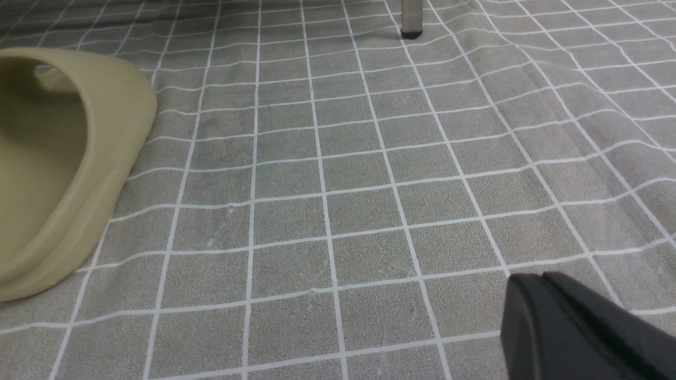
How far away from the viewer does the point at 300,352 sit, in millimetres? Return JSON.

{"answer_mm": 242}

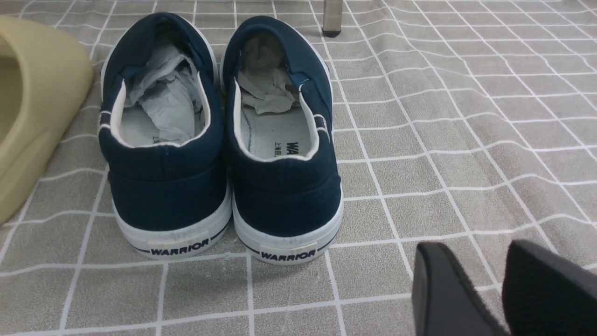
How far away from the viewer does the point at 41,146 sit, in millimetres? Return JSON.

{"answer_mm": 299}

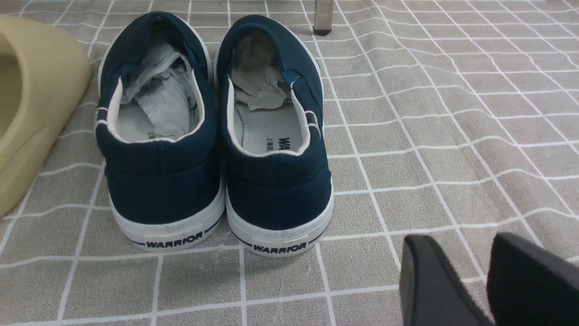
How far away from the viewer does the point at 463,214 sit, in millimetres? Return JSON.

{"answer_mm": 290}

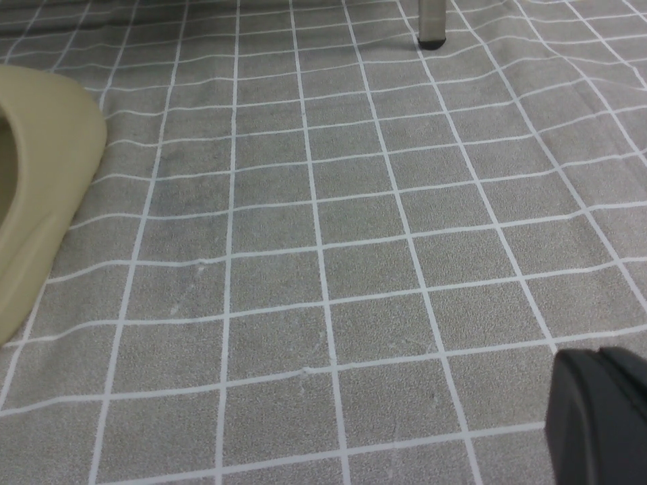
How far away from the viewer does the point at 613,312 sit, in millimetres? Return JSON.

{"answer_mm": 279}

